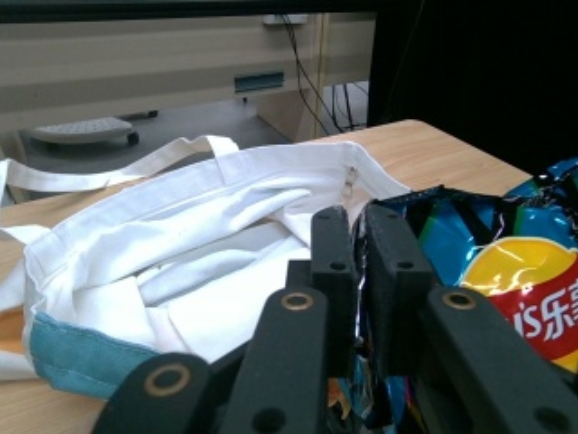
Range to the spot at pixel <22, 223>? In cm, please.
The depth is 42.3 centimeters.
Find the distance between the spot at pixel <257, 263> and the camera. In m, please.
0.369 meters from the camera.
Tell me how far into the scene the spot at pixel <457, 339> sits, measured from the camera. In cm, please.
It's about 6.0 centimeters away.
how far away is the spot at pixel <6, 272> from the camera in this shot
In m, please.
Close to 0.365 meters.
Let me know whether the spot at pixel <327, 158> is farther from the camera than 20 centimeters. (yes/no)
yes
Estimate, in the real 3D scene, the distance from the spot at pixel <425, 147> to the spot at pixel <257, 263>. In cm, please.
Best guess: 37.5 centimeters.
